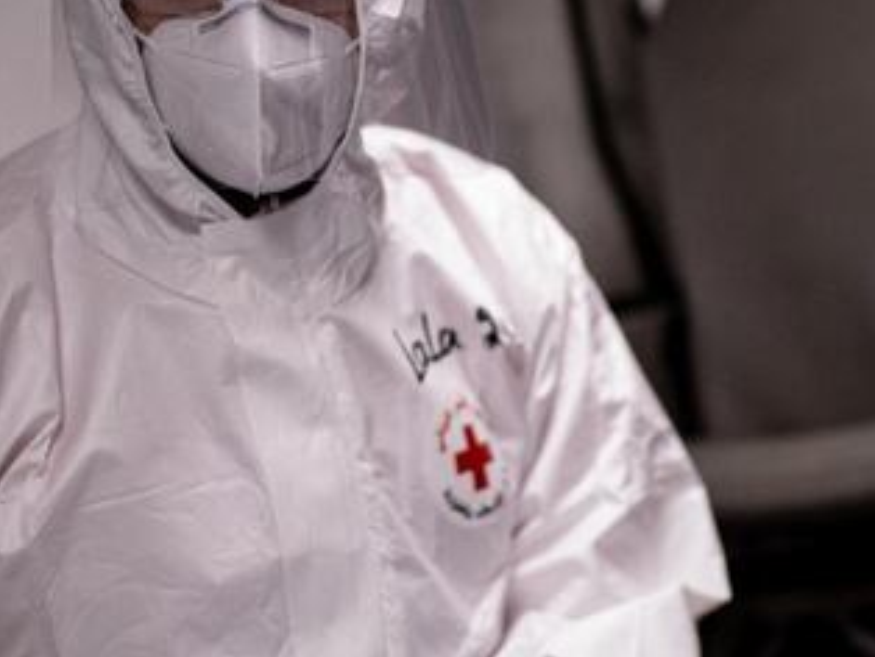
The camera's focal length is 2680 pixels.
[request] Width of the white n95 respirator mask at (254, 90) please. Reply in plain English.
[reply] It measures about 0.13 m.
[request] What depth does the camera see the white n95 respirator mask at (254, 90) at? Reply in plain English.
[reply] Approximately 1.59 m.
